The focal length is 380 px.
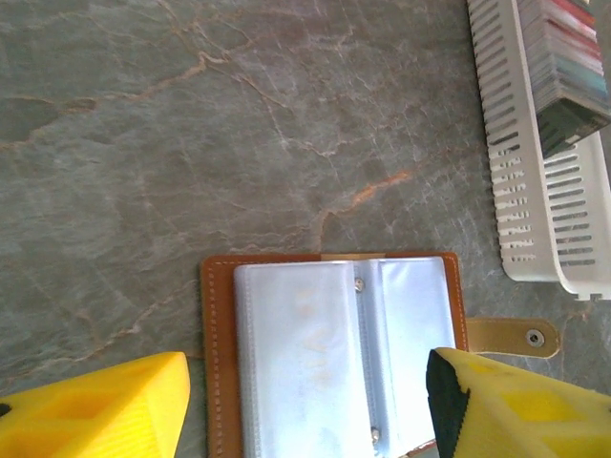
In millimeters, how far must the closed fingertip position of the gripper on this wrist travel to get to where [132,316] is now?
77

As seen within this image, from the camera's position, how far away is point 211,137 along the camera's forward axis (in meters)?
0.168

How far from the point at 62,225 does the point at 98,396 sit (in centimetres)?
8.2

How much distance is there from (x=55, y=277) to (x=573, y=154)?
0.370 m

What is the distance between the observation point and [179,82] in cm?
16.5

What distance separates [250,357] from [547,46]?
27.6cm

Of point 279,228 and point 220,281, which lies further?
point 279,228

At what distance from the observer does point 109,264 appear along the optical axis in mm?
137

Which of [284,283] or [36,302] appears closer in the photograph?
[36,302]

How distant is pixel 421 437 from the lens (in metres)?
0.188

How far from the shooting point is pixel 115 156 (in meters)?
0.145

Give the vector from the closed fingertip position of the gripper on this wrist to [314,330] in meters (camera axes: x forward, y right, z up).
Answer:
(0.070, 0.005, -0.009)

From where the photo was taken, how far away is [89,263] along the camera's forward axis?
0.133 m

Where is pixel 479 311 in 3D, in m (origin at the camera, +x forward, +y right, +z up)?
(0.247, 0.118, -0.054)

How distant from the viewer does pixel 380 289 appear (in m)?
0.191

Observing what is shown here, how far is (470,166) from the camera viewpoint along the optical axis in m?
0.272

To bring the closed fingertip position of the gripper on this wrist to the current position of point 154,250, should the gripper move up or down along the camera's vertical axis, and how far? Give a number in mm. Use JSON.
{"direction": "up", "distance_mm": 27}

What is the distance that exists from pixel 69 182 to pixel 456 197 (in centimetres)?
22.6

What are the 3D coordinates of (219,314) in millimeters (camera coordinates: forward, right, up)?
(150, -33, -34)

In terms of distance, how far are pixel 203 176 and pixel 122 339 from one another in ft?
0.236

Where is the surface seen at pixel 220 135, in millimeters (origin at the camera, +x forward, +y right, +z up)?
(170, -37, 43)

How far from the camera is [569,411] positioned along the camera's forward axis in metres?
0.063

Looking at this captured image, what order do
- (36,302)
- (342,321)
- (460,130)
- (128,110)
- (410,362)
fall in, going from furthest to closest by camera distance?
(460,130) → (410,362) → (342,321) → (128,110) → (36,302)

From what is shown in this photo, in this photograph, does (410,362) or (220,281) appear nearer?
(220,281)

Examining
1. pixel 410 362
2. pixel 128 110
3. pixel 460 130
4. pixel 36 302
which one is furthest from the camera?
pixel 460 130

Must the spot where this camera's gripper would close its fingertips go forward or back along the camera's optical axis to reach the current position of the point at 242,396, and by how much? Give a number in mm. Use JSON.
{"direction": "forward", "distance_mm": 52}

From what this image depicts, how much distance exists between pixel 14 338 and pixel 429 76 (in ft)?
0.900
